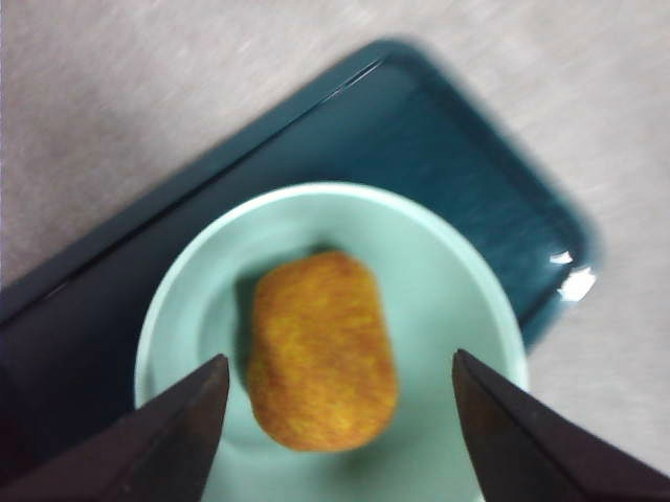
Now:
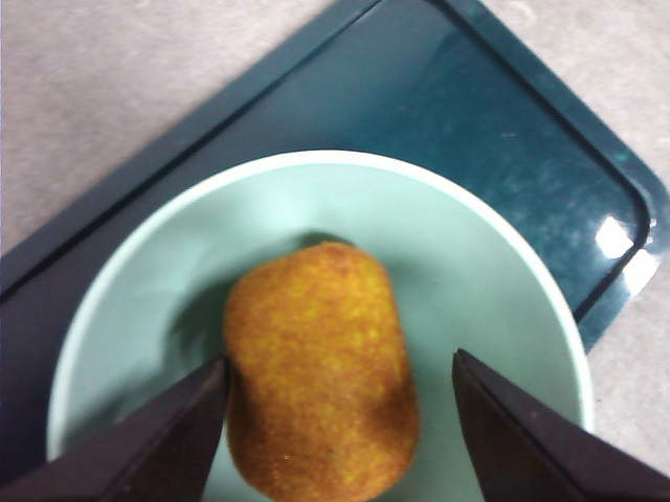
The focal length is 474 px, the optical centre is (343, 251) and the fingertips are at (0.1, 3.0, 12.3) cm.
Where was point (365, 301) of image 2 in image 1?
[362, 294]
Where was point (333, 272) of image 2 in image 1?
[339, 272]
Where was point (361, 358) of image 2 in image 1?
[358, 335]
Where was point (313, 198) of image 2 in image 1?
[321, 217]
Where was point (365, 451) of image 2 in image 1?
[360, 405]
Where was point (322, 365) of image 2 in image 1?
[330, 339]
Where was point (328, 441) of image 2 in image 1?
[332, 396]
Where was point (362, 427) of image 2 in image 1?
[358, 386]
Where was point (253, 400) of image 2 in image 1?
[277, 362]
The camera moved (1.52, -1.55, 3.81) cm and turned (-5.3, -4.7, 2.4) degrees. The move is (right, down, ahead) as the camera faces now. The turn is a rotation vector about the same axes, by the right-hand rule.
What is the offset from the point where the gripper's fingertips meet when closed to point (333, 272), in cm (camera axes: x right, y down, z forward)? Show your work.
Match in image 1: (339, 272)
Lens distortion: small
Corrected for the turn = (339, 272) rotated by (5.3, 4.7, -2.4) degrees = (378, 227)
Disparity in x = 378 - 333 = 45 px
Pixels from centre = 378 - 343 = 35 px
Depth = (focal length × move right - pixels from centre × move ahead) / disparity = (474 × 1.52 - 35 × 3.81) / 45 = (720.48 - 133.35) / 45 = 587.13 / 45 = 13.0 cm
Right of the camera = (x - centre x) × depth / focal length = (333 - 343) × 13.0 / 474 = -0.3 cm
Down from the camera = (y - centre y) × depth / focal length = (272 - 251) × 13.0 / 474 = 0.6 cm
Offset = (right, down, depth) - fingertips = (-0.3, 0.6, 13.0) - (0.1, 3.0, 12.3) = (-0.4, -2.4, 0.7) cm
Between the fingers? no
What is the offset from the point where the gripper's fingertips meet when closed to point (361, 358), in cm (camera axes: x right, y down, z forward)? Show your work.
Match in image 1: (358, 335)
Lens distortion: small
Corrected for the turn = (358, 335) rotated by (5.3, 4.7, -2.4) degrees = (399, 289)
Disparity in y = 289 - 358 = -69 px
Pixels from centre = 289 - 251 = 38 px
Depth = (focal length × move down - pixels from centre × move ahead) / disparity = (474 × (-1.55) - 38 × 3.81) / (-69) = (-734.7 - 144.78) / (-69) = -879.48 / (-69) = 12.7 cm
Right of the camera = (x - centre x) × depth / focal length = (361 - 343) × 12.7 / 474 = 0.5 cm
Down from the camera = (y - centre y) × depth / focal length = (358 - 251) × 12.7 / 474 = 2.9 cm
Offset = (right, down, depth) - fingertips = (0.5, 2.9, 12.7) - (0.1, 3.0, 12.3) = (0.4, -0.1, 0.4) cm
Between the fingers? yes
